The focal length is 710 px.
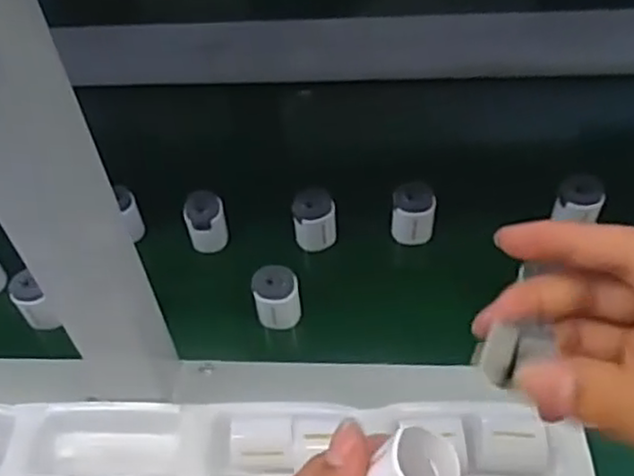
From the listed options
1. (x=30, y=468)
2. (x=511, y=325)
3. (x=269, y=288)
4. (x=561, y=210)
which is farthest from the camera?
(x=561, y=210)

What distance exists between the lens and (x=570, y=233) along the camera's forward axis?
0.266 metres

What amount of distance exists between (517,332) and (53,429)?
0.302m

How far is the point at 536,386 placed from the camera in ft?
0.811

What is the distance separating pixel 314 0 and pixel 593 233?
2.718 feet

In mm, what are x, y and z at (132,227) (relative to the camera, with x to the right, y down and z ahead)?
(-143, -8, 542)

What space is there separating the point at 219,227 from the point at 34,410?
0.185 metres

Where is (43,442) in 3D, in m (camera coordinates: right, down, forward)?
(-0.167, 0.125, 0.425)

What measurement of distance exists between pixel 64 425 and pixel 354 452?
0.783 ft

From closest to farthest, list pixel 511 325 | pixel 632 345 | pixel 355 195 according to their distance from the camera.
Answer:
pixel 511 325, pixel 632 345, pixel 355 195

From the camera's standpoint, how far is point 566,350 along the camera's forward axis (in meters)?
0.296

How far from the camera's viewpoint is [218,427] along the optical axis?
1.381ft

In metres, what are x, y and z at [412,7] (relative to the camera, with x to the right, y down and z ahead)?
(0.137, -0.331, 1.023)

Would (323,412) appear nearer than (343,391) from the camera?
Yes

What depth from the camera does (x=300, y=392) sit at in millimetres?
493

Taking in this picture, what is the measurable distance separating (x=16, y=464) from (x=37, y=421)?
0.088ft

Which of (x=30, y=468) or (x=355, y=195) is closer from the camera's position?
(x=30, y=468)

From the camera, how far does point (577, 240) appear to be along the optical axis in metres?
0.264

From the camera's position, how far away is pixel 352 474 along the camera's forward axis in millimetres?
262

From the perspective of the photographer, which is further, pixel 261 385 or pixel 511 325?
pixel 261 385

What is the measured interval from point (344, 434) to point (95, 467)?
9.08 inches

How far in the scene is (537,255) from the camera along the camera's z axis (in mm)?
269

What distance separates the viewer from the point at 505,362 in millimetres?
257
